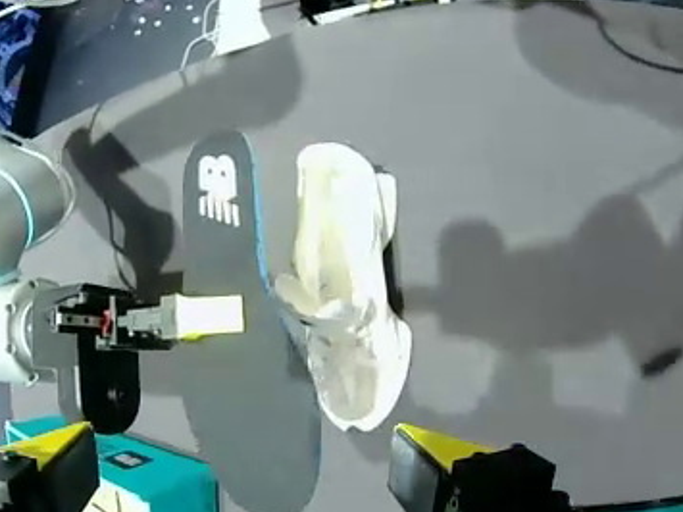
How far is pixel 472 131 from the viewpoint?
0.438m

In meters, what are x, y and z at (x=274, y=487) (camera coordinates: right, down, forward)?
(-0.035, 0.137, 0.211)

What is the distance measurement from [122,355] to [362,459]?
30.2cm

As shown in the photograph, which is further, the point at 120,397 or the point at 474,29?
the point at 474,29

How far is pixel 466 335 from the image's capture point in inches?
16.41

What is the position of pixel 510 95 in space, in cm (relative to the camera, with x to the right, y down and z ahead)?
(20.6, -18.8, 42.6)

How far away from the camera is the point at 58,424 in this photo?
1.756ft

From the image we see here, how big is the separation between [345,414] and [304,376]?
19.3 cm

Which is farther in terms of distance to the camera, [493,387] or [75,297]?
[493,387]

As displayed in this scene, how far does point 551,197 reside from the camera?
402 millimetres

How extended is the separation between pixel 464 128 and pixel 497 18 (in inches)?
6.81

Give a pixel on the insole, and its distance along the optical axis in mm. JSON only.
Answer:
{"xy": [252, 432], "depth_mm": 222}

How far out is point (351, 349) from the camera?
0.366 meters

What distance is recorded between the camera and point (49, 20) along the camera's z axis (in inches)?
84.79

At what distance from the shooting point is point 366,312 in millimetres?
358

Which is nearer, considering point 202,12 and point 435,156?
point 435,156

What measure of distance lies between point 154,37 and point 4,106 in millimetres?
1101

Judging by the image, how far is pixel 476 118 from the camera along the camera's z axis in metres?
0.437

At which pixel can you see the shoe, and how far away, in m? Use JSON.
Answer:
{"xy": [337, 278], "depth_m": 0.394}
